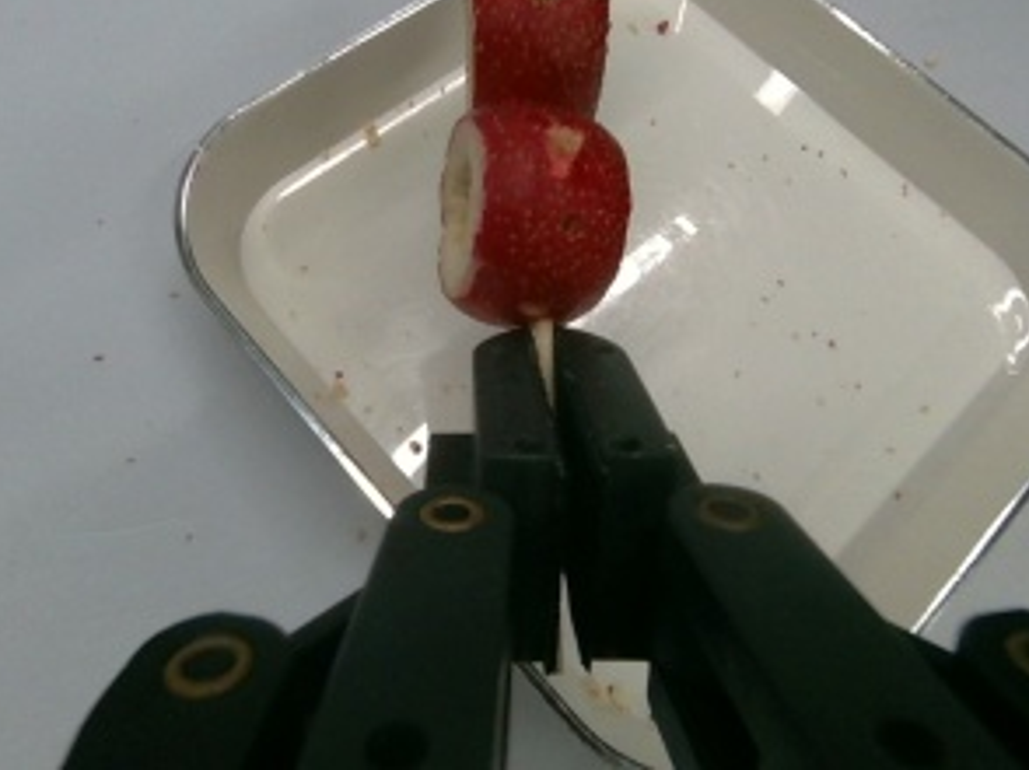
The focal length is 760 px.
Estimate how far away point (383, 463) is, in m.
0.137
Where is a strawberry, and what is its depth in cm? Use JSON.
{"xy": [537, 190], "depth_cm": 8.8}
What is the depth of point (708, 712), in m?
0.064
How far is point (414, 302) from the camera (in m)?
0.152
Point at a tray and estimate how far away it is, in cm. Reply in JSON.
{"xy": [866, 309], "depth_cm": 16.1}
